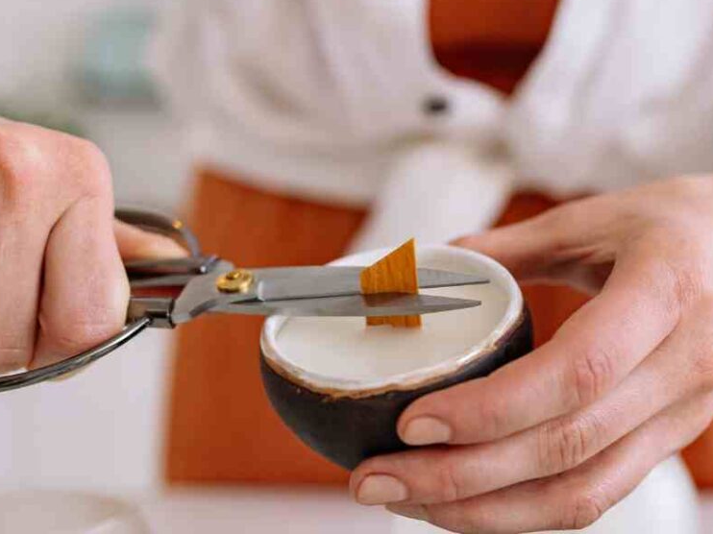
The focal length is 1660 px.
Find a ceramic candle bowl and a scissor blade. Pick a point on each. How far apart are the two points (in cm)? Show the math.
Ceramic candle bowl: pixel (388, 360), depth ≈ 50.3 cm
Scissor blade: pixel (356, 304), depth ≈ 50.8 cm
Offset in the image plane ≈ 1.9 cm
Depth offset = 50.8 - 50.3 = 0.5 cm
Distance = √(offset in the image plane² + depth offset²) = √(1.9² + 0.5²) = 2.0 cm
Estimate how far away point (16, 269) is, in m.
0.512
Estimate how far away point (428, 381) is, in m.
0.479
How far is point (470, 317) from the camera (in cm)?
51.5
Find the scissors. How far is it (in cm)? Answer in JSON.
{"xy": [227, 295], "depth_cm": 52.6}
